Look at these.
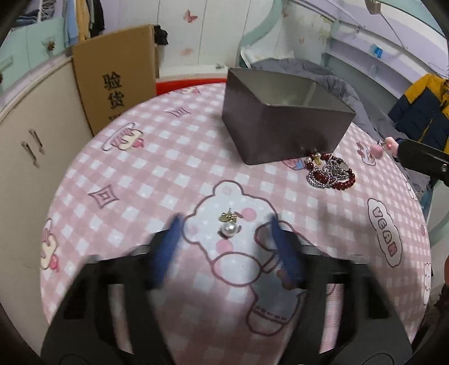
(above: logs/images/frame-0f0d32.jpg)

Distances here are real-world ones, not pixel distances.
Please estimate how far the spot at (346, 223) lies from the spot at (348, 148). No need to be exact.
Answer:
15 centimeters.
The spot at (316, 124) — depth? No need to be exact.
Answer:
15 centimeters.
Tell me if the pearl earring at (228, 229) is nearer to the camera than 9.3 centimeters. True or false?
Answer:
False.
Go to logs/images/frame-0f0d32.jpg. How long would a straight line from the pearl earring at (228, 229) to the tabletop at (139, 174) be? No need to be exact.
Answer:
9 centimeters.
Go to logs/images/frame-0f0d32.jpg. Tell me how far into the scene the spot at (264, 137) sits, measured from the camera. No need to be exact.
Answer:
15 centimeters.
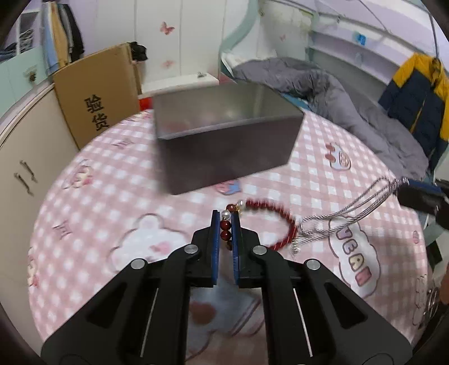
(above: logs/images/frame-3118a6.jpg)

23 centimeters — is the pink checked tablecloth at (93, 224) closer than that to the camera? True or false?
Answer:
True.
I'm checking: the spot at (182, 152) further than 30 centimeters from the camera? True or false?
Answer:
False.
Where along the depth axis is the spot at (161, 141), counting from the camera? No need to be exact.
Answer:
12 centimeters.
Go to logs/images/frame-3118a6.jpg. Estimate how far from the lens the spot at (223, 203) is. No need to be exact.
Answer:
16 centimeters.
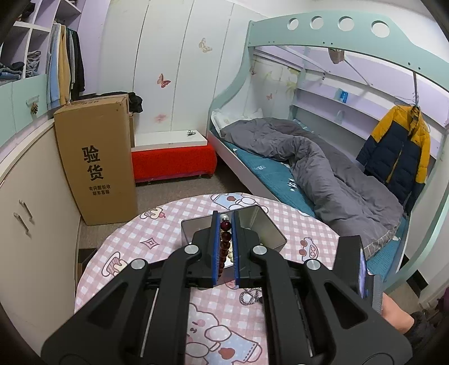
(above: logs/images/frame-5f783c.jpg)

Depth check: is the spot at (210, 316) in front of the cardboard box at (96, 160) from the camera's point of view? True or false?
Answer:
True.
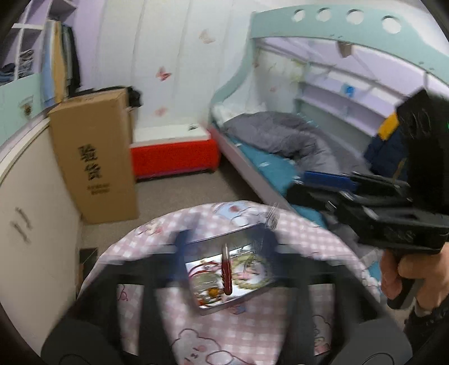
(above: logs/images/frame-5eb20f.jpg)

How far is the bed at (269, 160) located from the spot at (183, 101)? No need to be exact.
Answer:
95 centimeters.
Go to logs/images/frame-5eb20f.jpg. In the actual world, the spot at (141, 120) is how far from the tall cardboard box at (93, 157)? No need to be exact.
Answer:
78 centimeters.
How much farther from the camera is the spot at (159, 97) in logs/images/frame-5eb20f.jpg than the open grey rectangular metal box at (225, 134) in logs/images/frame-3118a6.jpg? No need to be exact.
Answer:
122 centimeters.
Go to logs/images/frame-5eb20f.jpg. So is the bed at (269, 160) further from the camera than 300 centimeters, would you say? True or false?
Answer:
False.
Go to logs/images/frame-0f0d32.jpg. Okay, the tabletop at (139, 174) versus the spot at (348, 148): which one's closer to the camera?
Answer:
The tabletop at (139, 174).
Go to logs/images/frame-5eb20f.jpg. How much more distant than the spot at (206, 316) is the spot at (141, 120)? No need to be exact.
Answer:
121 centimeters.
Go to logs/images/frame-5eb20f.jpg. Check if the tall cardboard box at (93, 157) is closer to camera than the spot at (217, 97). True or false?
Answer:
True.
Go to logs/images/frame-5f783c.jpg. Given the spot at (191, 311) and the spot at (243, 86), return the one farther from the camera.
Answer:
The spot at (243, 86).
